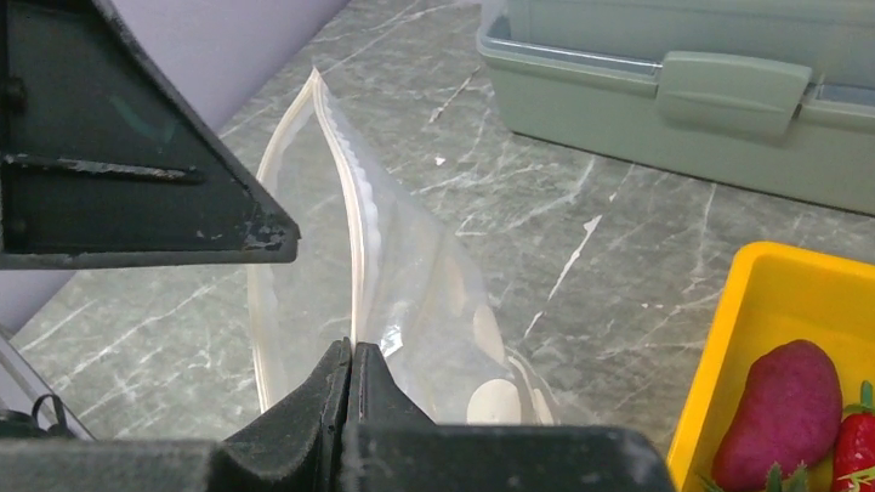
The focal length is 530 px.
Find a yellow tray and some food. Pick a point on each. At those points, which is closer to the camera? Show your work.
Yellow tray: pixel (801, 294), depth ≈ 36.3 cm
Food: pixel (784, 428), depth ≈ 31.2 cm
Depths: 31.2 < 36.3
Closer: food
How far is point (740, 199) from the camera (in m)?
0.449
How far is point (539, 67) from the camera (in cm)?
45.4
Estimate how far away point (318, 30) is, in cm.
81.5
